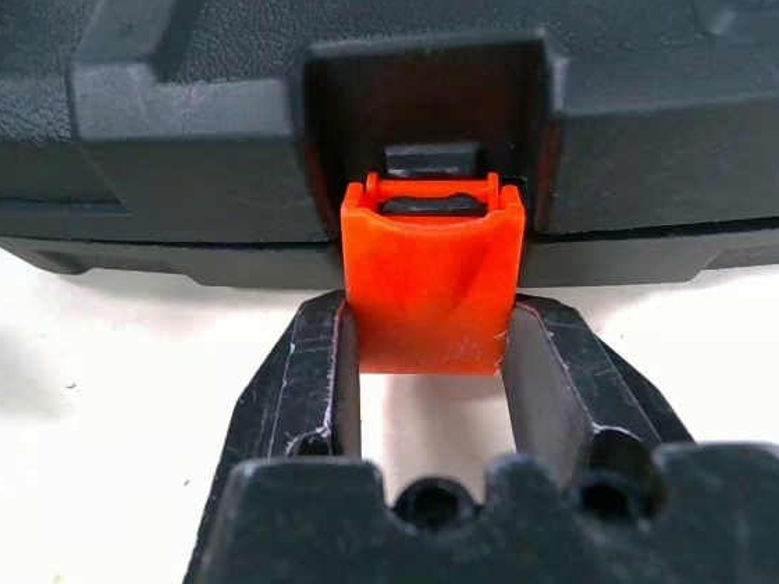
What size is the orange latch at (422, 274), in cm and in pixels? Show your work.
True size ~ 2.8 cm
Opposite edges: (345, 274), (516, 274)
Apparent size = 516 - 345 = 171 px
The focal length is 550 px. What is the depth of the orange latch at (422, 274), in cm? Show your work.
Distance from the camera = focal length * true size / apparent size = 550 * 2.8 / 171 = 9.0 cm
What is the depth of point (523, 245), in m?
0.096
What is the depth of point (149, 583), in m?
0.103
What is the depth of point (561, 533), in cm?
4.9
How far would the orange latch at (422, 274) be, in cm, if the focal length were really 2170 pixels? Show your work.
Distance from the camera = focal length * true size / apparent size = 2170 * 2.8 / 171 = 35.5 cm
